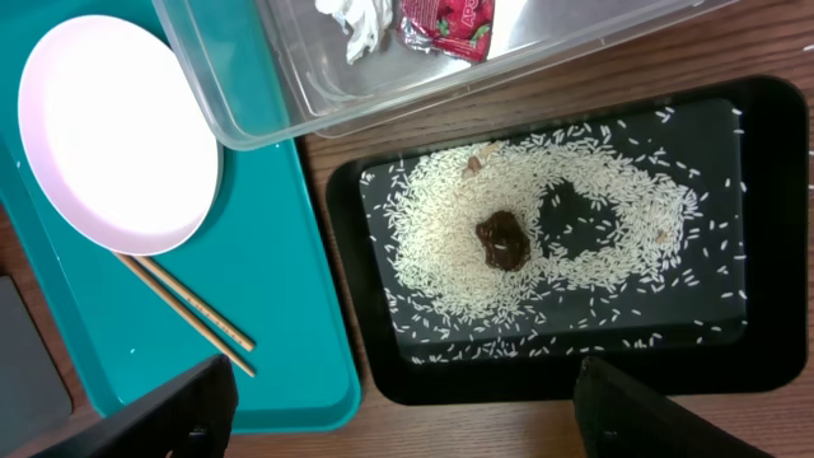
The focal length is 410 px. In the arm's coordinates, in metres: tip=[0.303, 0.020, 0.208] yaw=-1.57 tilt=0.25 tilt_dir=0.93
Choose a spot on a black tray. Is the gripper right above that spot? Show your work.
Black tray: at (751, 356)
Going straight down, the gripper lands at: (464, 197)
Error right in the image: about 0.195 m
Error up in the image: about -0.097 m
Image right, in the arm's axes = (cos(yaw), sin(yaw)) = (cos(-1.57), sin(-1.57)) = (0.001, -1.000)
Image up, in the arm's axes = (-sin(yaw), cos(yaw)) = (1.000, 0.001)
Move = error right * image right + error up * image up = 0.195 * (0.001, -1.000) + (-0.097) * (1.000, 0.001) = (-0.097, -0.195) m
New position = tip + move = (0.303, 0.020) + (-0.097, -0.195) = (0.206, -0.175) m
Distance to move = sqrt((-0.097)^2 + (-0.195)^2) = 0.218 m
Lined up (within 0.02 m)? 0.218 >= 0.02, so no
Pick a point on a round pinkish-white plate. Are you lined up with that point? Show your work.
Round pinkish-white plate: at (122, 152)
Going straight down, the gripper lands at: (464, 197)
Error right in the image: about -0.287 m
Error up in the image: about 0.024 m
Image right, in the arm's axes = (cos(yaw), sin(yaw)) = (cos(-1.57), sin(-1.57)) = (0.001, -1.000)
Image up, in the arm's axes = (-sin(yaw), cos(yaw)) = (1.000, 0.001)
Move = error right * image right + error up * image up = -0.287 * (0.001, -1.000) + 0.024 * (1.000, 0.001) = (0.024, 0.287) m
New position = tip + move = (0.303, 0.020) + (0.024, 0.287) = (0.327, 0.307) m
Distance to move = sqrt(0.024^2 + 0.287^2) = 0.288 m
Lined up (within 0.02 m)? 0.288 >= 0.02, so no
